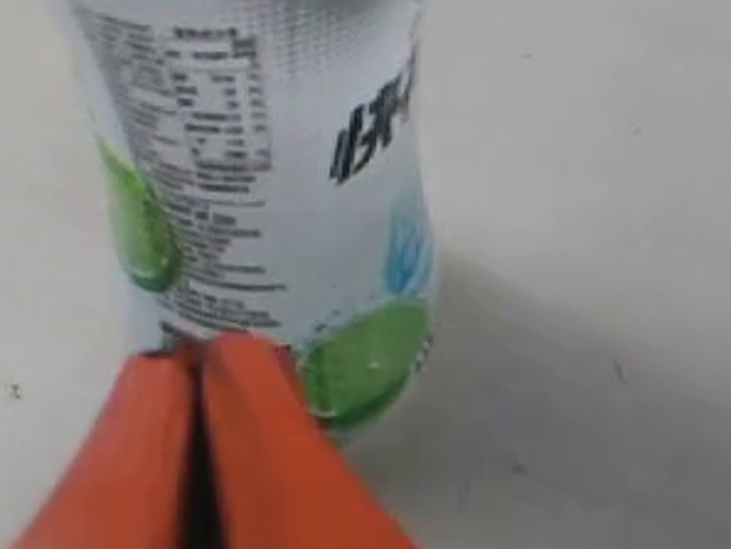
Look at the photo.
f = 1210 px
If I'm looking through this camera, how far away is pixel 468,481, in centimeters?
Roughly 26.3 cm.
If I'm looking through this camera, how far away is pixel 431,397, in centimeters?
Roughly 27.4 cm.
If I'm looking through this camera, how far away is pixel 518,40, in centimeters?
Roughly 33.7 cm.
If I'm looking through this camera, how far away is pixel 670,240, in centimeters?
Roughly 29.8 cm.
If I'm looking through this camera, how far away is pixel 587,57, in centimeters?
Roughly 33.2 cm.
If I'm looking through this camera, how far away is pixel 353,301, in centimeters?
Roughly 22.7 cm.
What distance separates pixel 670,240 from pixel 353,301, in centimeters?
Roughly 10.2 cm.
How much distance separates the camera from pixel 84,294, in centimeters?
Roughly 29.0 cm.
